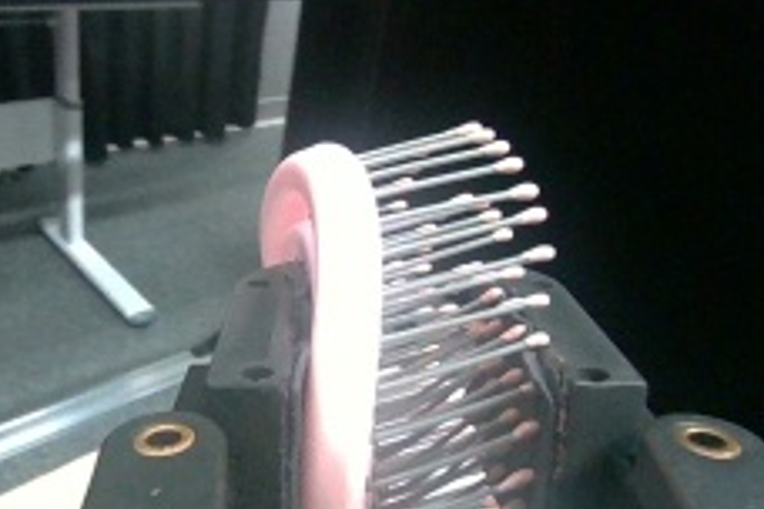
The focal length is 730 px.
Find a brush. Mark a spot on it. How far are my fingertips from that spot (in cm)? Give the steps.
Where the fingertips would meet: at (386, 350), depth: about 11.4 cm
Brush: at (427, 440), depth: about 8.6 cm
Ahead = object depth - fingertip depth = 8.6 - 11.4 = -2.8 cm
Right of the fingertips: about 0.3 cm
Down from the fingertips: about 0.9 cm
Distance = sqrt(ahead^2 + right^2 + down^2) = sqrt((-2.8)^2 + 0.3^2 + 0.9^2) = 3.0 cm
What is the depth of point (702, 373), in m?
1.14
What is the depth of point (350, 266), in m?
0.08
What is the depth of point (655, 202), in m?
1.13
